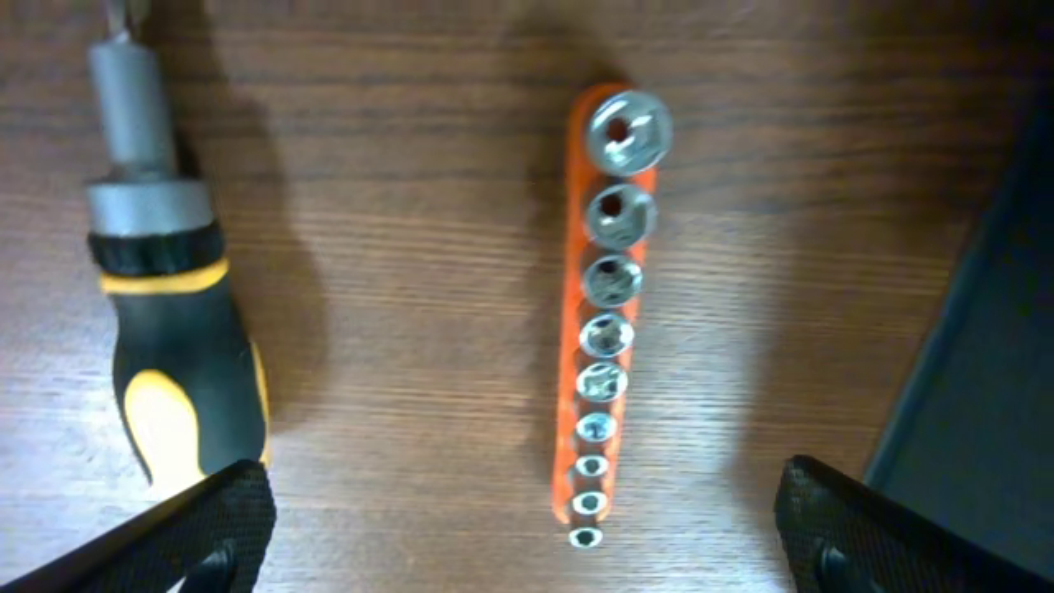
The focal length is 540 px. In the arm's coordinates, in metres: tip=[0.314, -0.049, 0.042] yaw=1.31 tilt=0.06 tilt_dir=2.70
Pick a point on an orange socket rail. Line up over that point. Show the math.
Orange socket rail: at (608, 313)
Spot straight below the gripper: (523, 346)
Error right in the image ≈ 0.019 m
Error up in the image ≈ 0.018 m
Image right, in the arm's axes = (cos(yaw), sin(yaw)) = (cos(1.31), sin(1.31)) = (0.258, 0.966)
Image up, in the arm's axes = (-sin(yaw), cos(yaw)) = (-0.966, 0.258)
Move = error right × image right + error up × image up = 0.019 × (0.258, 0.966) + 0.018 × (-0.966, 0.258) = (-0.012, 0.023) m
Goal = tip + move = (0.314, -0.049) + (-0.012, 0.023) = (0.302, -0.026) m
Length of the move = √((-0.012)² + 0.023²) = 0.026 m
Lined up before moving (within 0.02 m)? 0.026 ≥ 0.02, so no
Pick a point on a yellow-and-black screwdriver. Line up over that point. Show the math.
Yellow-and-black screwdriver: at (173, 313)
Spot straight below the gripper: (523, 346)
Error right in the image ≈ -0.075 m
Error up in the image ≈ 0.020 m
Image right, in the arm's axes = (cos(yaw), sin(yaw)) = (cos(1.31), sin(1.31)) = (0.258, 0.966)
Image up, in the arm's axes = (-sin(yaw), cos(yaw)) = (-0.966, 0.258)
Move = error right × image right + error up × image up = -0.075 × (0.258, 0.966) + 0.020 × (-0.966, 0.258) = (-0.039, -0.067) m
Goal = tip + move = (0.314, -0.049) + (-0.039, -0.067) = (0.275, -0.116) m
Length of the move = √((-0.039)² + (-0.067)²) = 0.078 m
Lined up before moving (within 0.02 m)? 0.078 ≥ 0.02, so no
